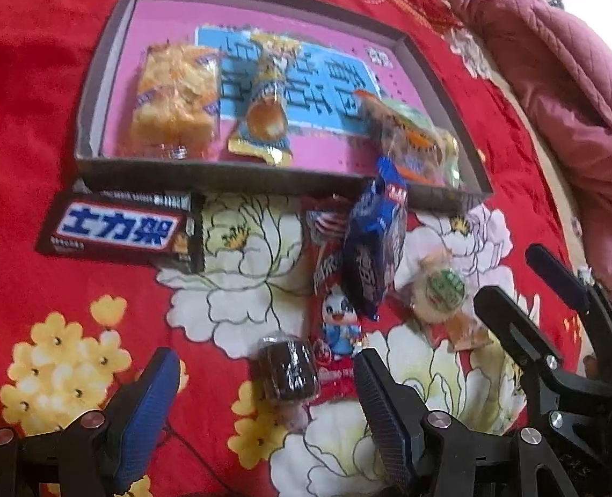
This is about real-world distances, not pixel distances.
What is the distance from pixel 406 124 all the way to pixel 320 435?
0.671 ft

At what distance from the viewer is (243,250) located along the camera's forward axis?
176mm

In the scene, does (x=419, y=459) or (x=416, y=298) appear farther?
(x=416, y=298)

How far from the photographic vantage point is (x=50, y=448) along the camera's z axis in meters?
0.054

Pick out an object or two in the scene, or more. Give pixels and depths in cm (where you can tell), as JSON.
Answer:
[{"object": "round green-labelled cake", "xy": [440, 288], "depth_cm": 19.6}, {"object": "red duck packet", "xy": [330, 286], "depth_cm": 16.8}, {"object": "pink quilted cover", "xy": [545, 60]}, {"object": "blue Oreo pack", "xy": [370, 249], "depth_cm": 14.7}, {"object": "shallow grey box", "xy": [276, 182], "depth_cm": 17.4}, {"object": "small dark wrapped cake", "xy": [288, 372], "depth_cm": 13.9}]

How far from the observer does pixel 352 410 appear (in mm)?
160

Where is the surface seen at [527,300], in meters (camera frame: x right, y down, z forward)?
(0.217, 0.046, 0.266)

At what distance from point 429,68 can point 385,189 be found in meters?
0.238

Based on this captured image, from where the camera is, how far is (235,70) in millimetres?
220

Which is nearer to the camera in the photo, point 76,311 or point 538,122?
point 76,311

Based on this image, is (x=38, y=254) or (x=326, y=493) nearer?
(x=38, y=254)

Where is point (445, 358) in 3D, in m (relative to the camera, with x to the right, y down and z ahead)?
(0.097, 0.073, 0.203)

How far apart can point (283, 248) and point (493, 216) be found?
0.223 m

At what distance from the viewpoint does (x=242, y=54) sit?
0.756ft

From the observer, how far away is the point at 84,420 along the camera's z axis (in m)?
0.063

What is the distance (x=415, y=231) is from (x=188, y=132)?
0.548 ft

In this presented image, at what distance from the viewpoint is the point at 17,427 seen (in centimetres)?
8.1

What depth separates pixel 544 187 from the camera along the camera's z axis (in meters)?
0.419
